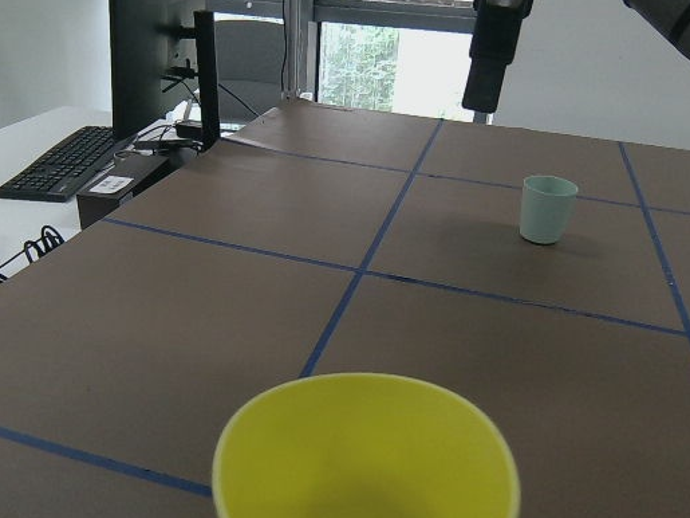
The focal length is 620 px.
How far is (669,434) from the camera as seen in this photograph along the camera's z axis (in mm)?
593

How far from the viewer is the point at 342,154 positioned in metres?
1.22

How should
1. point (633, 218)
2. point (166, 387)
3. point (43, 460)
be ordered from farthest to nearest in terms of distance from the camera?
point (633, 218)
point (166, 387)
point (43, 460)

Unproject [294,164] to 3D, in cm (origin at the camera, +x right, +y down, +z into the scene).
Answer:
(-9.6, -17.7, 116.0)

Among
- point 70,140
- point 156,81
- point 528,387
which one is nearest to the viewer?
point 528,387

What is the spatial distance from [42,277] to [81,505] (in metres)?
0.37

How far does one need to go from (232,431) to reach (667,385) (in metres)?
0.63

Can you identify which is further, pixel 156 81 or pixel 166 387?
pixel 156 81

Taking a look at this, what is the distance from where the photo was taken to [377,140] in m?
1.32

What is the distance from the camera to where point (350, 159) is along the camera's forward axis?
121.0 centimetres

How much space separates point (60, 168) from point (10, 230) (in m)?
0.27

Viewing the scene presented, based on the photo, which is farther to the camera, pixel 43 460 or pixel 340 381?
pixel 43 460

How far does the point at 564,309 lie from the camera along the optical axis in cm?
77.8

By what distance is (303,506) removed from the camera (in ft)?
0.56

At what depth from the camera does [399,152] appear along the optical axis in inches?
49.66

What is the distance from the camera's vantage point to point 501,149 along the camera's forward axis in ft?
4.34

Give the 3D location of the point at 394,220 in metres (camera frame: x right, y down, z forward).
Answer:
(0.077, -0.059, 0.969)

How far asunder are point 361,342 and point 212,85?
847mm

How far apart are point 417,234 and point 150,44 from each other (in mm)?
645

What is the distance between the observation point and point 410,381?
17.3 cm

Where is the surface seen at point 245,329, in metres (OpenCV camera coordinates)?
(-0.111, 0.079, 0.691)

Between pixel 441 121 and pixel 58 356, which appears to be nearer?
pixel 58 356

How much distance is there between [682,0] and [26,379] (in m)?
0.71
